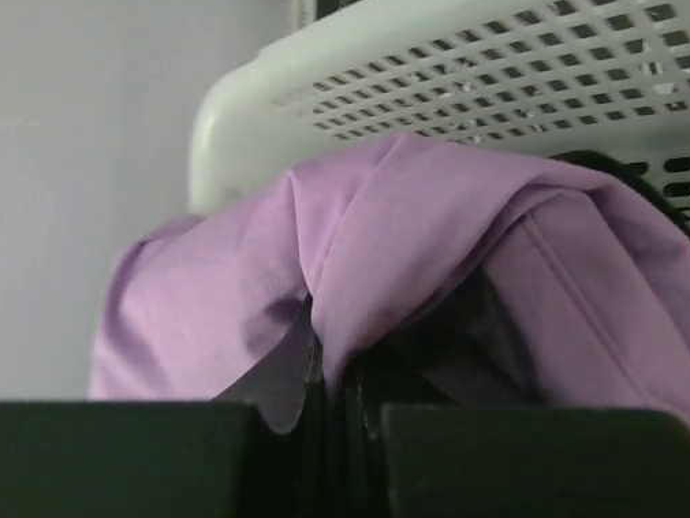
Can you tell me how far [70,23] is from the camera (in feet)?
1.109

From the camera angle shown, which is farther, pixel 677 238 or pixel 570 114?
pixel 570 114

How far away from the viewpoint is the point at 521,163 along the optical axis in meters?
0.107

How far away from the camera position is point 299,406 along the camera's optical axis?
0.075 m

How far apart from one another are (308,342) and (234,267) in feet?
0.151

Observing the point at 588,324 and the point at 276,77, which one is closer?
the point at 588,324

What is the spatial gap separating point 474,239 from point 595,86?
0.375 feet

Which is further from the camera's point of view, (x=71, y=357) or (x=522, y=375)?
(x=71, y=357)

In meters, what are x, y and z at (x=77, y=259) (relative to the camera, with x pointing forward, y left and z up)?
(0.349, 0.176, 0.000)

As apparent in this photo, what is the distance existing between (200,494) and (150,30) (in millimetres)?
408

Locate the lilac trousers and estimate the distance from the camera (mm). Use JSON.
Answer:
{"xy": [331, 358], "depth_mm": 99}

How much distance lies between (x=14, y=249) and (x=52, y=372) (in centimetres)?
8.2

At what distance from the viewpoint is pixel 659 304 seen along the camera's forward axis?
113 millimetres

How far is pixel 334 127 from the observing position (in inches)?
10.42

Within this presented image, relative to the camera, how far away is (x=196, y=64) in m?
0.399

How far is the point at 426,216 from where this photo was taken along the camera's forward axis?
106 millimetres

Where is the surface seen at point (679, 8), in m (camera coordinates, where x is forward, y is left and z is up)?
(0.135, -0.087, 0.065)

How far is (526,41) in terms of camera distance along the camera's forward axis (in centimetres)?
16.5
